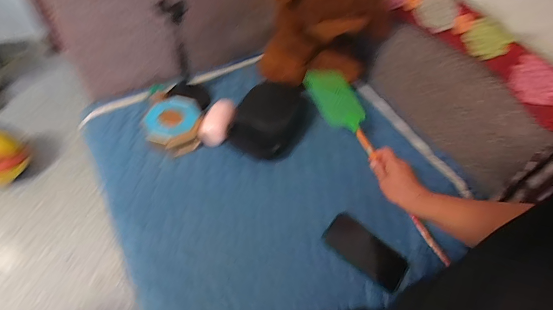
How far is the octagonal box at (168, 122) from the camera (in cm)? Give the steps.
Endpoints: (175, 95), (175, 157)
True size ≈ 14.4 cm
Size in the image = 157 - 95 = 62 px
Focal length ≈ 320 px
Depth = focal length · true size / size in the image = 320 · 14.4 / 62 = 74.3 cm
